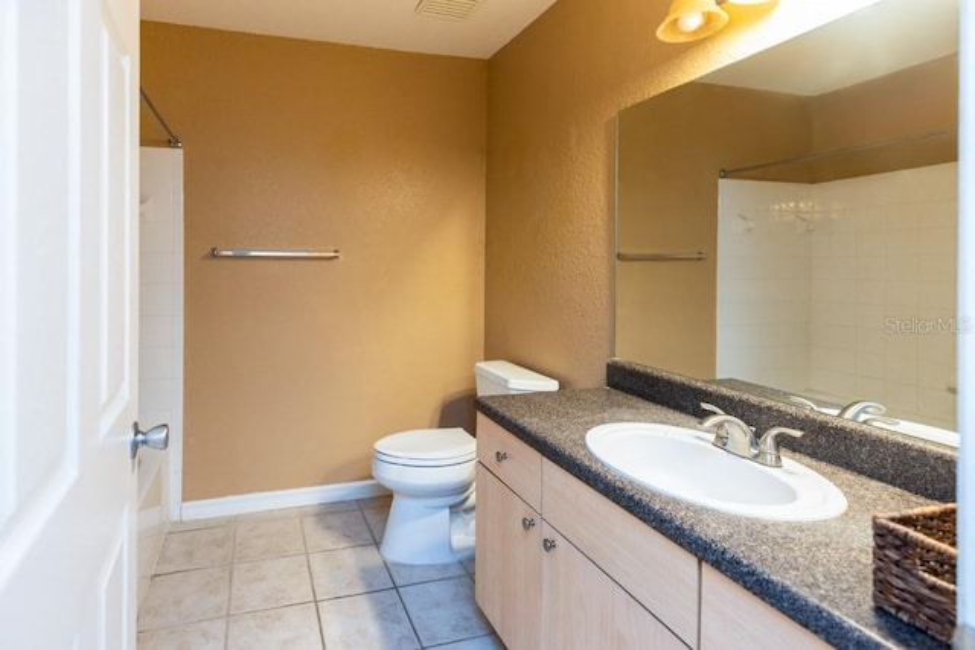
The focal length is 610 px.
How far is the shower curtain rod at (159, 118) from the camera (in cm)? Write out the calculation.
Edge pixels: (139, 89), (181, 147)
Actual span ≈ 31.6 cm
Span in the image = √((181 - 139)² + (147 - 89)²) = 72 px
Depth = focal length · actual span / span in the image = 610 · 31.6 / 72 = 267.7 cm
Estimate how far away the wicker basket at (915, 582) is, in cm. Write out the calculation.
Edge pixels: (944, 504), (946, 645)
Actual span ≈ 15.7 cm
Span in the image = √((946 - 944)² + (645 - 504)²) = 141 px
Depth = focal length · actual span / span in the image = 610 · 15.7 / 141 = 67.9 cm
